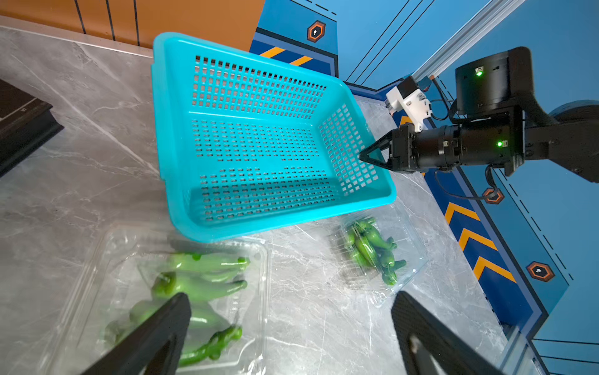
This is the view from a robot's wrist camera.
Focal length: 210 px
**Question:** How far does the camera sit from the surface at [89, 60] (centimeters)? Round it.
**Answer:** I'd say 31 cm.

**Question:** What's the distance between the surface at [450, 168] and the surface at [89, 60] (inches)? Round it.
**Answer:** That's roughly 22 in.

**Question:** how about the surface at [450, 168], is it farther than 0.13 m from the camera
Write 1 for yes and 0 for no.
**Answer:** 1

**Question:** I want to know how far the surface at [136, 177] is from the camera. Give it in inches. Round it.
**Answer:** I'd estimate 11 in.

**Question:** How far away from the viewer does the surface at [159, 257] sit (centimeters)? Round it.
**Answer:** Maybe 25 cm.

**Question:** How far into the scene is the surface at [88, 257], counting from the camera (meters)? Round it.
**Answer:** Around 0.22 m.

